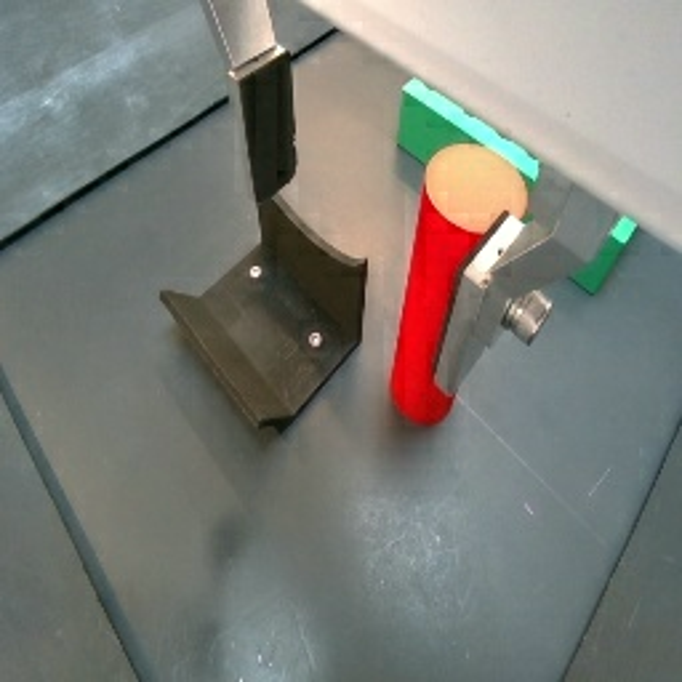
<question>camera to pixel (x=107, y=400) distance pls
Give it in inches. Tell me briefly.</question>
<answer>Roughly 12.4 inches from the viewpoint.</answer>
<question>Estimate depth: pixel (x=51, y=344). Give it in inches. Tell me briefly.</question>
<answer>Depth: 13.3 inches.</answer>
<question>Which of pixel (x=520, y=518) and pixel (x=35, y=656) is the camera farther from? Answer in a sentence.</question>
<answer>The farther one is pixel (x=520, y=518).</answer>
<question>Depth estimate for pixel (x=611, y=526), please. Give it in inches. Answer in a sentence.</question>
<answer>The camera is 10.9 inches from pixel (x=611, y=526).</answer>
